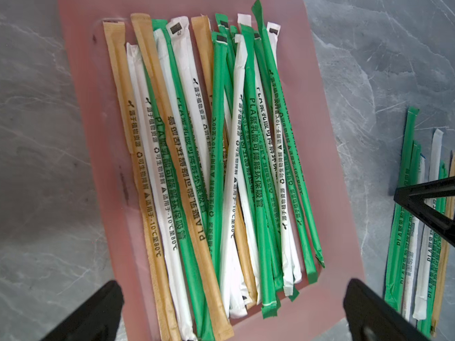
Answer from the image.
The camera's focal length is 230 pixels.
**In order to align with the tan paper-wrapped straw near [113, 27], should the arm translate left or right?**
Left.

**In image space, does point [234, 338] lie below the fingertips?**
Yes.

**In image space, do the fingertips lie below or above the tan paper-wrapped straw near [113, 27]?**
Below.

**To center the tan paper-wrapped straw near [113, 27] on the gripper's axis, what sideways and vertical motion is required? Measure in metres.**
Left 0.094m, then up 0.095m.

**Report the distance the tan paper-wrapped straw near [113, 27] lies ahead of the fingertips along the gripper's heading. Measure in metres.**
0.137m.

